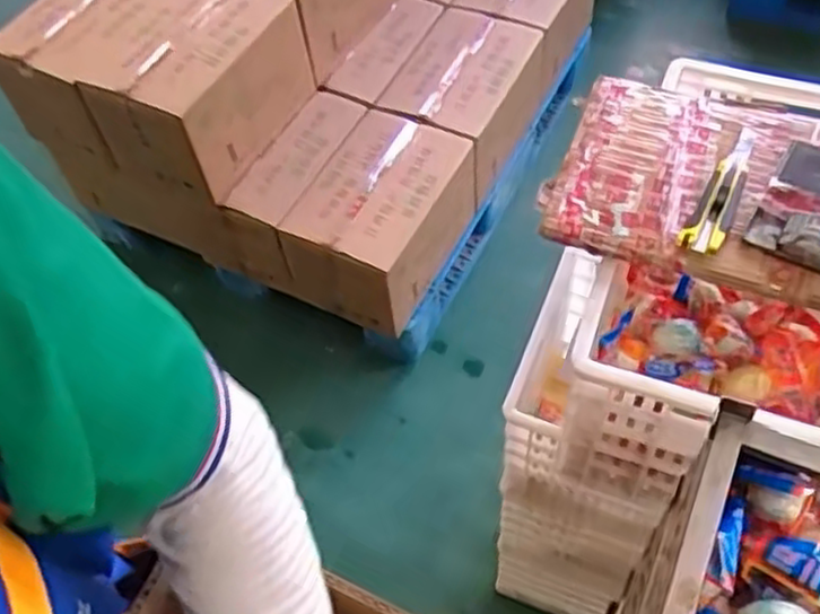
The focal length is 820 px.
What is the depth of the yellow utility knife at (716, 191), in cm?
83.8
